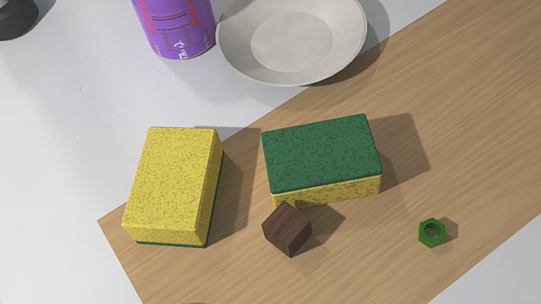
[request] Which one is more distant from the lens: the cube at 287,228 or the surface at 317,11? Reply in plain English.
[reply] Of the cube at 287,228 and the surface at 317,11, the camera is farther from the surface at 317,11.
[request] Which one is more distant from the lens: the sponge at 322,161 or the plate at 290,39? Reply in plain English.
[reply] Of the sponge at 322,161 and the plate at 290,39, the camera is farther from the plate.
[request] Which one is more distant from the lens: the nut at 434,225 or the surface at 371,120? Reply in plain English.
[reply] Of the nut at 434,225 and the surface at 371,120, the camera is farther from the surface at 371,120.
